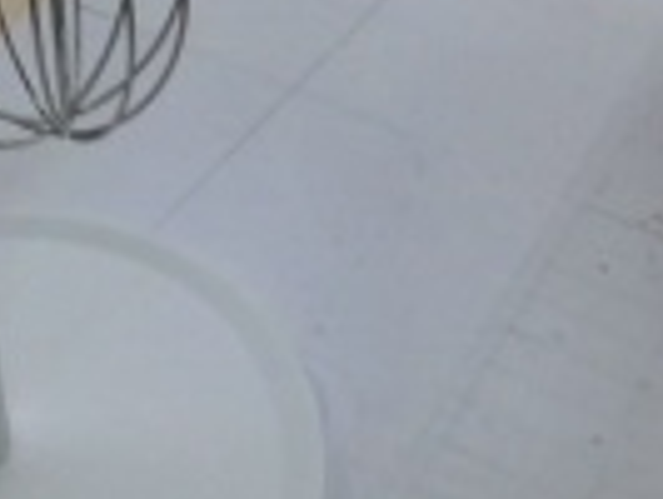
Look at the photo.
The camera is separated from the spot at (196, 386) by 342 mm.
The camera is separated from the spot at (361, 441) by 347 mm.
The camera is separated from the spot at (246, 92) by 476 mm.
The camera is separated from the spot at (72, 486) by 309 mm.
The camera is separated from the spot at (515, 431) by 358 mm.
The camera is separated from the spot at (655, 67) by 523 mm.
